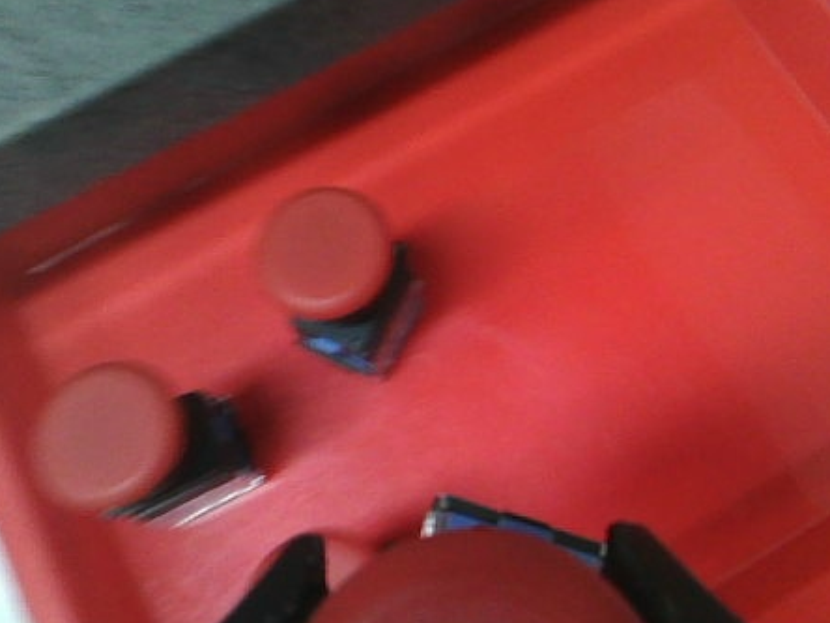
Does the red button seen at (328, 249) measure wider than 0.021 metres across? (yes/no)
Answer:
yes
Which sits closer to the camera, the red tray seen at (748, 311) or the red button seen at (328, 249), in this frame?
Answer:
the red button
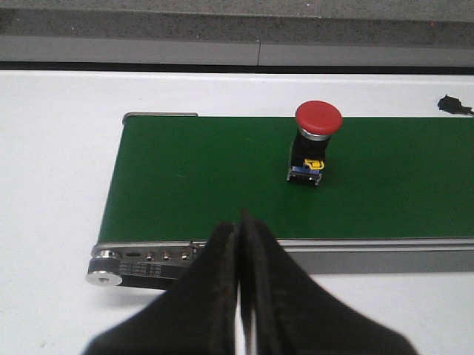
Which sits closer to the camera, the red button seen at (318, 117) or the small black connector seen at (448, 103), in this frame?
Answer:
the red button
